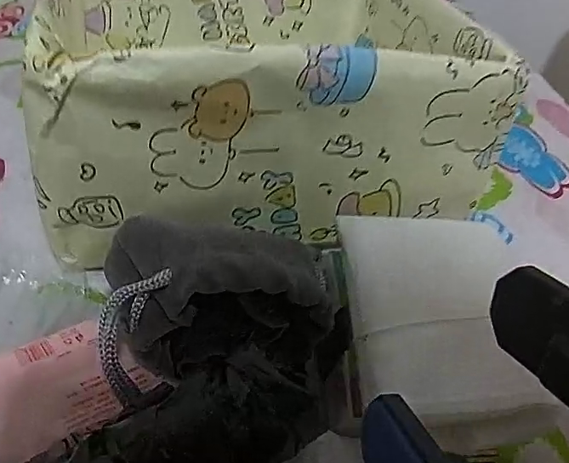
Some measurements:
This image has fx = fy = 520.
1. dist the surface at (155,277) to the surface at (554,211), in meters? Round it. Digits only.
0.26
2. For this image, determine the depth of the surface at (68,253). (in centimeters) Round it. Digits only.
19
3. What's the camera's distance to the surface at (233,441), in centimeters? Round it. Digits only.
12
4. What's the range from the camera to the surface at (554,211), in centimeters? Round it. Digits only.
30
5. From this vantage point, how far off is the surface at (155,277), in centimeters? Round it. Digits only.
15
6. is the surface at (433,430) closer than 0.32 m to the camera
Yes
